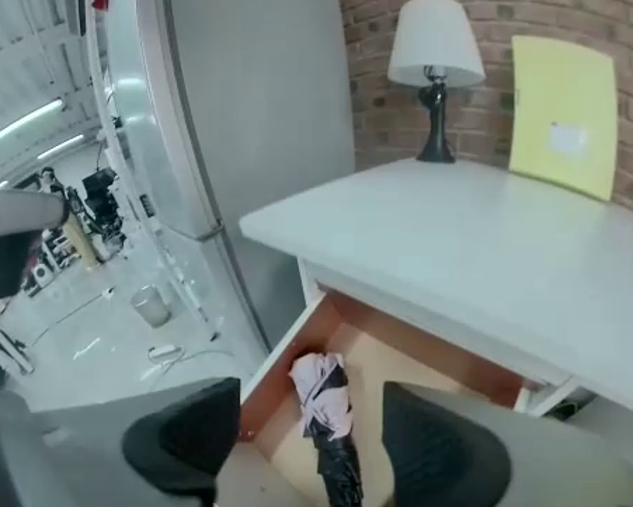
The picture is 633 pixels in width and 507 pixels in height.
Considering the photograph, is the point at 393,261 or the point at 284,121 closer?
the point at 393,261

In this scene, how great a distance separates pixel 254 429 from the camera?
0.839 ft

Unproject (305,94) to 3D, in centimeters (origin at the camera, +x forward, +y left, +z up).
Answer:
(44.4, 2.4, 37.3)

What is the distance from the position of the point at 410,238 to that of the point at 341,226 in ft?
0.187

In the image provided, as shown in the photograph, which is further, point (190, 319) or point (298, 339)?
point (190, 319)

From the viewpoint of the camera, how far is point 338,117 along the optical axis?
55.1 cm

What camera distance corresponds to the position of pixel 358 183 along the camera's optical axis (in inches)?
12.04

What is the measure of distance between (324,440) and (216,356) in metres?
0.869

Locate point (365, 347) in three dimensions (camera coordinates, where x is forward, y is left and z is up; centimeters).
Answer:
(32.7, -8.3, -15.5)

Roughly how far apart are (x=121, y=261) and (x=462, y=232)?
2538 millimetres

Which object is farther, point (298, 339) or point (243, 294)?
point (243, 294)

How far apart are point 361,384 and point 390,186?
0.298 m

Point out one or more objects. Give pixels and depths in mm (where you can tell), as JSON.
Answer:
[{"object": "lamp", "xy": [434, 52]}, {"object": "yellow folder", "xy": [566, 118]}, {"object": "umbrella", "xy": [337, 469], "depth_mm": 184}]

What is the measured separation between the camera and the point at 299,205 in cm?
24.2

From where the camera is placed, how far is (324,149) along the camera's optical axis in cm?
54.4

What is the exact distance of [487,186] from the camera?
10.66 inches

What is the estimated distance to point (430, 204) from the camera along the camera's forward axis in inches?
8.38

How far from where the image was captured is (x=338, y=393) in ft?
0.798
